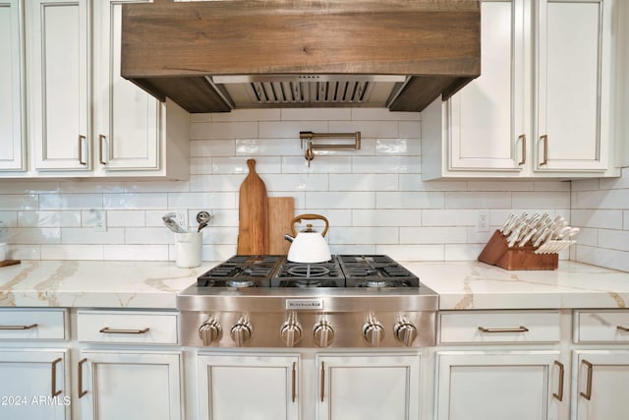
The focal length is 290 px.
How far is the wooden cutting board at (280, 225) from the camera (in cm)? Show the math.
Edge pixels: (281, 196), (281, 255)
True span ≈ 31.9 cm
Span in the image = 255 − 196 = 59 px
Depth = focal length × true span ÷ span in the image = 290 × 31.9 ÷ 59 = 156.8 cm
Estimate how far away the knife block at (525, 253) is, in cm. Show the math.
Edge pixels: (487, 241), (555, 269)
True span ≈ 34.3 cm
Span in the image = √((555 − 487)² + (269 − 241)²) = 74 px
Depth = focal length × true span ÷ span in the image = 290 × 34.3 ÷ 74 = 134.4 cm
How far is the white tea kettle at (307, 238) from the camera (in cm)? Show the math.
Edge pixels: (308, 214), (308, 263)
True span ≈ 22.6 cm
Span in the image = 263 − 214 = 49 px
Depth = focal length × true span ÷ span in the image = 290 × 22.6 ÷ 49 = 133.8 cm
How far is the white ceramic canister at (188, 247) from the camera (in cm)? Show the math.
Edge pixels: (188, 231), (188, 268)
True span ≈ 17.8 cm
Span in the image = 268 − 231 = 37 px
Depth = focal length × true span ÷ span in the image = 290 × 17.8 ÷ 37 = 139.5 cm
